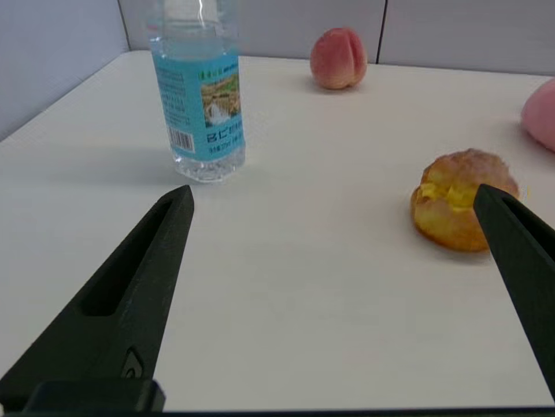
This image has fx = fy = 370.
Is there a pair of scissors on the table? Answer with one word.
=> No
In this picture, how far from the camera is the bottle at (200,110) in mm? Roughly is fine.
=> 296 millimeters
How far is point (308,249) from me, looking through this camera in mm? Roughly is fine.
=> 272 millimeters
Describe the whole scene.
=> A white table holds a clear plastic bottle with a blue label, a peach, a pastry with yellow filling, and a pink object cut off at the right edge. Two dark gripper fingers reach in from the left and right sides, and pale panels stand behind the table.
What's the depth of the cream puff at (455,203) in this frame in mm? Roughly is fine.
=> 257 millimeters
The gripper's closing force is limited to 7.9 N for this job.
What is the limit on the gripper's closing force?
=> 7.9 N
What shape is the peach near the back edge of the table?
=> It is roughly round, with a crease running down it.
